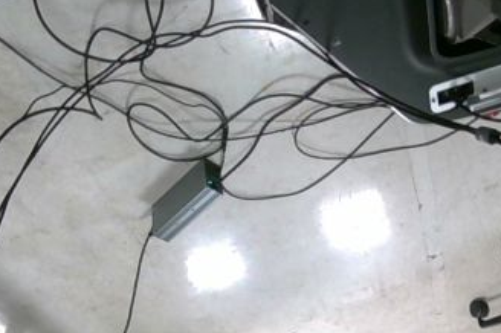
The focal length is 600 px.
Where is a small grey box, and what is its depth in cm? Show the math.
Location: (185, 200)
Edge pixels: (150, 233), (219, 168)
Size in the image = √((219 - 150)² + (233 - 168)²) = 95 px
Actual size ≈ 22.9 cm
Distance from the camera = focal length × actual size / size in the image = 600 × 22.9 / 95 = 144.6 cm
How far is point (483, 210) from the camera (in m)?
1.743
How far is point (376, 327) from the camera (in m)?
2.157
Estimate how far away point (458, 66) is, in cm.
91.4
